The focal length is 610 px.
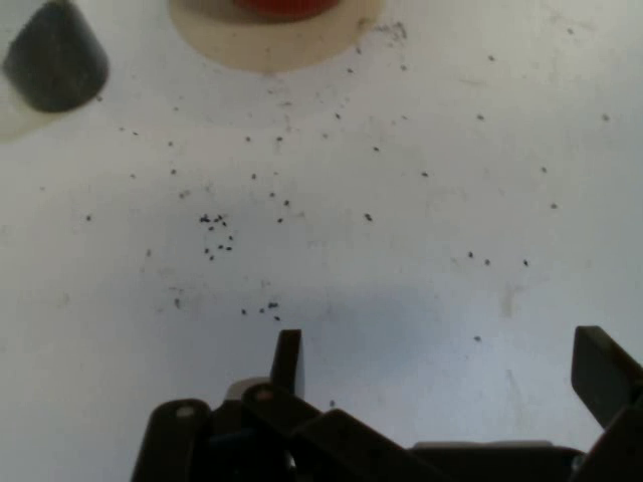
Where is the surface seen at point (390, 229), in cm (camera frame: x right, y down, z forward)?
(4.0, -0.7, 34.9)

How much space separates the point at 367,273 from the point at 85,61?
8.86 inches

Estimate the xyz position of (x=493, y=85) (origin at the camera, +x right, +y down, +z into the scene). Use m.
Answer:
(0.107, -0.097, 0.379)

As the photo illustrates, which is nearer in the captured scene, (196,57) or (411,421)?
(411,421)

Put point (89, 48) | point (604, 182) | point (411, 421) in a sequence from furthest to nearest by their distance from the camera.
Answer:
point (89, 48)
point (604, 182)
point (411, 421)

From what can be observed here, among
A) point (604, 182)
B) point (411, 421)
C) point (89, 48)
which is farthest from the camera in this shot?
point (89, 48)

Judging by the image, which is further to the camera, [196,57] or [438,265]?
[196,57]

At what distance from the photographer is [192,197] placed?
0.371 metres

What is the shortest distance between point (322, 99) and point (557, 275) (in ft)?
0.582

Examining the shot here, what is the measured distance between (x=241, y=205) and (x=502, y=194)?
0.153 meters

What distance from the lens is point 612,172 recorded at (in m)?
0.347

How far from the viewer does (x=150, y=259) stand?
35.7 centimetres

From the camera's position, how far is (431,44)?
39.6cm

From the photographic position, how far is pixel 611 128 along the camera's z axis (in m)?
0.358

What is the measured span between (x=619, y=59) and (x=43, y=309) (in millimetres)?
374

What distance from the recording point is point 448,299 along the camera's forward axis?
329mm

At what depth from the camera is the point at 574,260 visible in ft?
1.081

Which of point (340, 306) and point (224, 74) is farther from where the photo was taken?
point (224, 74)

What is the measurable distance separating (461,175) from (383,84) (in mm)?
81

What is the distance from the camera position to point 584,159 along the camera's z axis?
1.156 ft

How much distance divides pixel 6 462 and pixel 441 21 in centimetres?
36.6

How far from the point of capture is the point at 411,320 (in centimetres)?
32.6

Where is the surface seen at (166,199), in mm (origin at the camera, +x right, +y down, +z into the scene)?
(-95, -26, 372)
